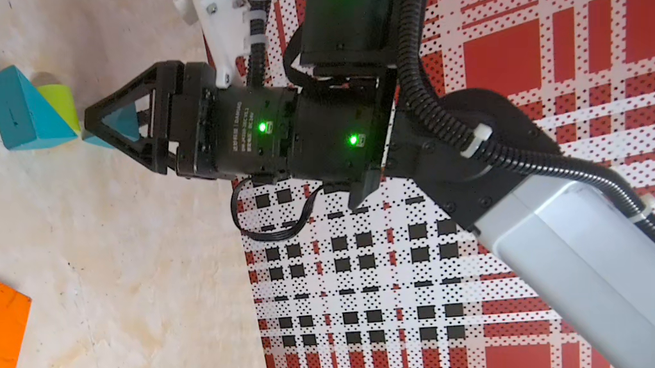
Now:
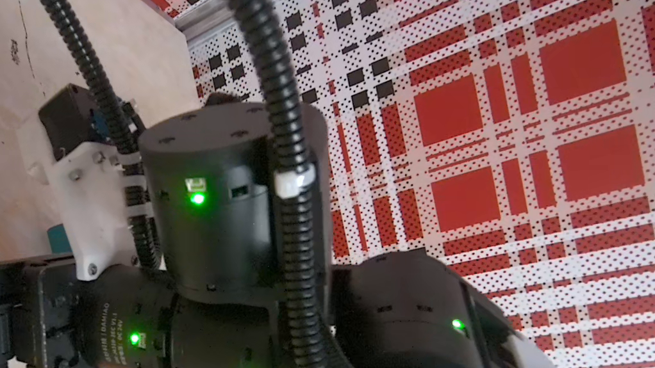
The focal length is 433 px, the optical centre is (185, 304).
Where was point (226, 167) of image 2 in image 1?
moved
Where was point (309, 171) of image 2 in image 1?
moved
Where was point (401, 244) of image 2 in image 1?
hidden
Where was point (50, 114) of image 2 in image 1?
moved
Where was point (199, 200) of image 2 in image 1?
moved
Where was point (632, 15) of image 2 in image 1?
out of view
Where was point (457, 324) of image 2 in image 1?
moved
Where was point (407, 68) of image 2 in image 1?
out of view
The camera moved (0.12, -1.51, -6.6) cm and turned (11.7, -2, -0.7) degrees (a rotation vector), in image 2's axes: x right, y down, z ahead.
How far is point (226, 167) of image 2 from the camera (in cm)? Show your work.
In image 1: it moved, so can't triangulate
Estimated depth ≈ 14.1 cm
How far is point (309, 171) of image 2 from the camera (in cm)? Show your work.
In image 1: it moved, so can't triangulate
Estimated depth ≈ 13.0 cm
